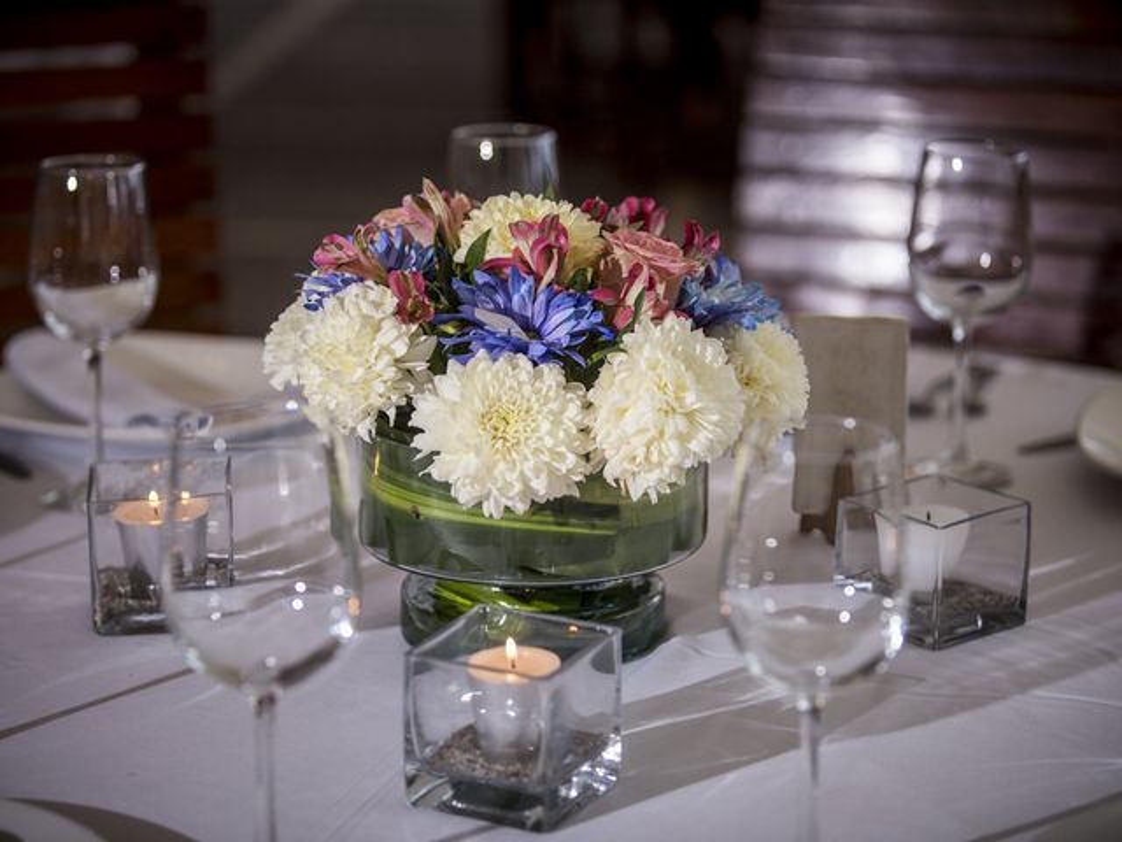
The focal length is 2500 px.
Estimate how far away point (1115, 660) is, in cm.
124.5
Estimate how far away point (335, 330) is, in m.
1.175
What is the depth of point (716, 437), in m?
1.149
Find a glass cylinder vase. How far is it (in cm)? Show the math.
Position in the image: (525, 548)
Endpoints: (360, 530), (693, 551)
Span in pixels = √((693 - 360)² + (551 - 530)²) = 334 px
Actual span ≈ 16.0 cm
Distance from the camera = focal length · actual span / span in pixels = 2500 · 16.0 / 334 = 119.8 cm
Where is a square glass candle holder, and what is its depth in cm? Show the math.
Position in the image: (512, 716)
Endpoints: (405, 770), (619, 663)
Span in pixels = √((619 - 405)² + (770 - 663)²) = 239 px
Actual span ≈ 10.5 cm
Distance from the camera = focal length · actual span / span in pixels = 2500 · 10.5 / 239 = 109.8 cm
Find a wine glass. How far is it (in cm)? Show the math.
Position in the image: (92, 256)
Endpoints: (71, 502), (92, 155)
Span in pixels = √((92 - 71)² + (502 - 155)²) = 348 px
Actual span ≈ 20.0 cm
Distance from the camera = focal length · actual span / span in pixels = 2500 · 20.0 / 348 = 143.7 cm
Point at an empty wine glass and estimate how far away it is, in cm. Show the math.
Position in the image: (968, 264)
Endpoints: (965, 481), (972, 141)
Span in pixels = √((972 - 965)² + (481 - 141)²) = 340 px
Actual span ≈ 20.5 cm
Distance from the camera = focal length · actual span / span in pixels = 2500 · 20.5 / 340 = 150.7 cm
